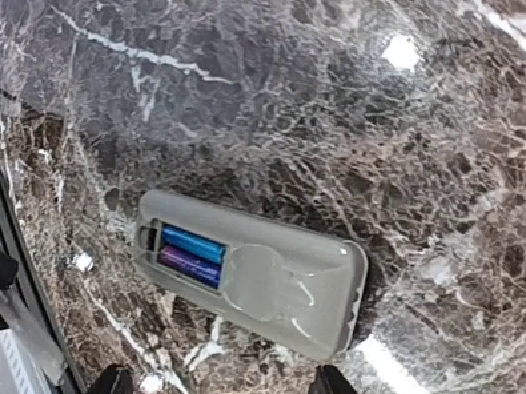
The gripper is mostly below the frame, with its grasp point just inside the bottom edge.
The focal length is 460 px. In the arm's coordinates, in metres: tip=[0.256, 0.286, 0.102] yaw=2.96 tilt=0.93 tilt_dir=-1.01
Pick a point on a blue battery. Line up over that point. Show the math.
Blue battery: pixel (204, 248)
Going straight down, the gripper lands at: (386, 321)
Offset right in the picture ≈ -0.078 m
Offset up in the picture ≈ 0.030 m
Picture right, in the arm's axes = (cos(yaw), sin(yaw)) = (cos(2.96), sin(2.96)) = (-0.984, 0.181)
Picture up, in the arm's axes = (-sin(yaw), cos(yaw)) = (-0.181, -0.984)
Move = offset right · picture right + offset up · picture up = -0.078 · (-0.984, 0.181) + 0.030 · (-0.181, -0.984) = (0.071, -0.044) m
New position = tip + move = (0.256, 0.286) + (0.071, -0.044) = (0.327, 0.242) m
Distance to move = √(0.071² + (-0.044)²) = 0.084 m
Lined up to begin with (within 0.02 m)? 0.084 ≥ 0.02, so no
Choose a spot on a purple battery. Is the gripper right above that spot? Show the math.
Purple battery: pixel (177, 260)
Going straight down, the gripper lands at: (386, 321)
Offset right in the picture ≈ -0.097 m
Offset up in the picture ≈ 0.024 m
Picture right, in the arm's axes = (cos(yaw), sin(yaw)) = (cos(2.96), sin(2.96)) = (-0.984, 0.181)
Picture up, in the arm's axes = (-sin(yaw), cos(yaw)) = (-0.181, -0.984)
Move = offset right · picture right + offset up · picture up = -0.097 · (-0.984, 0.181) + 0.024 · (-0.181, -0.984) = (0.091, -0.041) m
New position = tip + move = (0.256, 0.286) + (0.091, -0.041) = (0.347, 0.245) m
Distance to move = √(0.091² + (-0.041)²) = 0.100 m
Lined up (within 0.02 m)? 0.100 ≥ 0.02, so no
